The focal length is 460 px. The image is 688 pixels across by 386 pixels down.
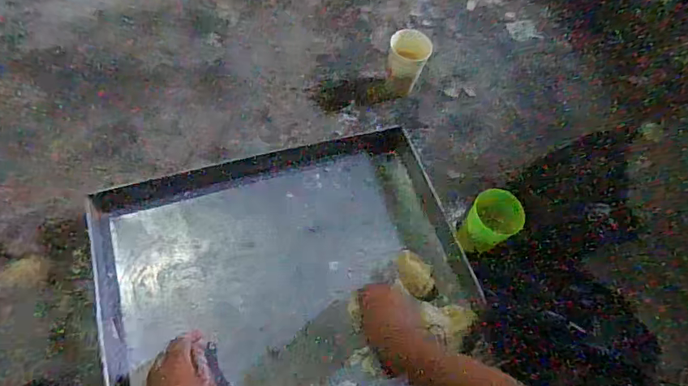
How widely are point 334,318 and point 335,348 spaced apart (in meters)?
0.044

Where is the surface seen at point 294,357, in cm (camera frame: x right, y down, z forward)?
(-7.1, 23.4, 65.7)

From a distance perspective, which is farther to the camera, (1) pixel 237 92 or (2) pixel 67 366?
(1) pixel 237 92

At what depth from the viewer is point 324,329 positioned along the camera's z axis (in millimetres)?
682

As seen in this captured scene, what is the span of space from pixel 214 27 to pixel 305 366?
669mm

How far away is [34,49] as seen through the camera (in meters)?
0.897

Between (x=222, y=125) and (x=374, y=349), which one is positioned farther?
(x=222, y=125)

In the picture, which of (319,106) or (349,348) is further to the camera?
(319,106)

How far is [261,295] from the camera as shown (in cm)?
69.0

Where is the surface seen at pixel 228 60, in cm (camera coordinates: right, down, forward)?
(-22.6, -25.9, 89.9)

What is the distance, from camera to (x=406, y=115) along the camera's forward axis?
2.838 ft

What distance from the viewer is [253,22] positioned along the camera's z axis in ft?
2.997

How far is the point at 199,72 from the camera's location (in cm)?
88.9

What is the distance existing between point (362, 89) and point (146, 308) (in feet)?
1.775

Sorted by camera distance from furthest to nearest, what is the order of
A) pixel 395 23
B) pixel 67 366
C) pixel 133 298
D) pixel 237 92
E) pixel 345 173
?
pixel 395 23 → pixel 237 92 → pixel 345 173 → pixel 133 298 → pixel 67 366

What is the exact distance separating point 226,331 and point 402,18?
73.1cm

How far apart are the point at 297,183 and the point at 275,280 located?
0.166 m

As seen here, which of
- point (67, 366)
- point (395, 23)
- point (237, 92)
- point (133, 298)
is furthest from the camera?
point (395, 23)

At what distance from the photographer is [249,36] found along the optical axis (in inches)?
35.85

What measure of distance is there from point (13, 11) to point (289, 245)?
2.342 ft

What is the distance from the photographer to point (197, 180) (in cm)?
75.8

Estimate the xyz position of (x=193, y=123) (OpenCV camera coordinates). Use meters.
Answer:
(-0.273, -0.126, 0.834)

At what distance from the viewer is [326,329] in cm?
68.2
